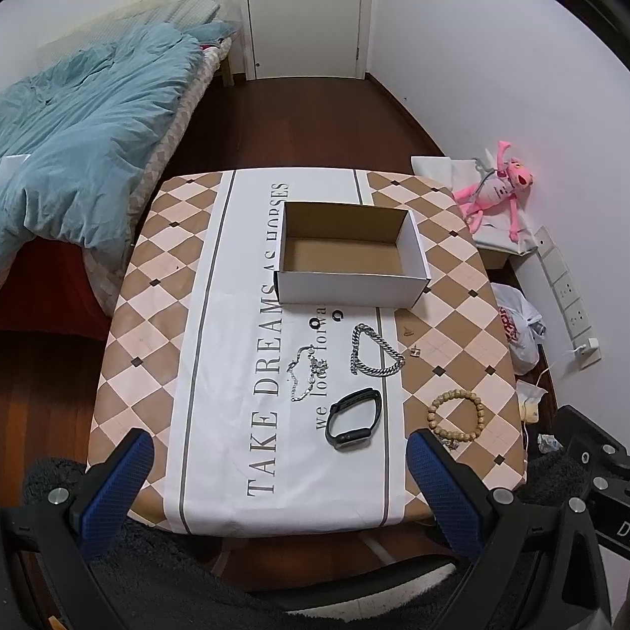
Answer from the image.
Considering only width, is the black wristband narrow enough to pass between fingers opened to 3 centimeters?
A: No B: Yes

A

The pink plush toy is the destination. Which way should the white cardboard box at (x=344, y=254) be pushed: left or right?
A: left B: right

B

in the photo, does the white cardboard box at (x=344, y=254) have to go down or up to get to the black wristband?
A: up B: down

B

